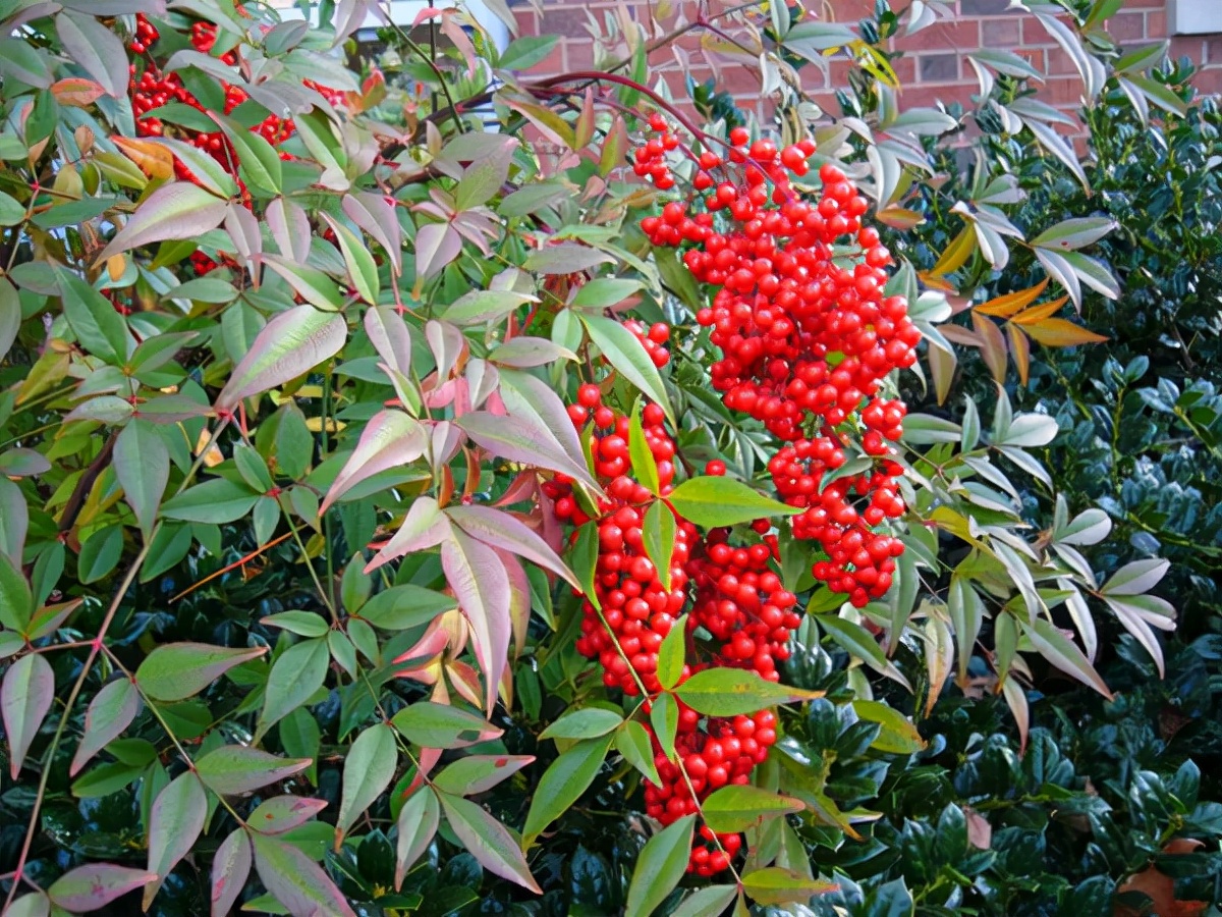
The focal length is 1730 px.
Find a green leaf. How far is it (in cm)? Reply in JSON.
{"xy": [735, 692], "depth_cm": 72.2}
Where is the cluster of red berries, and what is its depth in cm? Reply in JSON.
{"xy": [656, 611], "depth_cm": 75.8}
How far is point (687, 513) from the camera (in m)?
0.724
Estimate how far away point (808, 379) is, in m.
0.806
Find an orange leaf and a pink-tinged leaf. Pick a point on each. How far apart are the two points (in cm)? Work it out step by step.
Orange leaf: pixel (1061, 332), depth ≈ 94.0 cm
Pink-tinged leaf: pixel (481, 601), depth ≈ 63.8 cm
Difference in the image plane ≈ 31.7 cm
Depth difference = 94.0 - 63.8 = 30.2 cm
Straight-line distance = sqrt(difference in the image plane^2 + depth difference^2) = sqrt(31.7^2 + 30.2^2) = 43.8 cm
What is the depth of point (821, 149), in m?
0.952
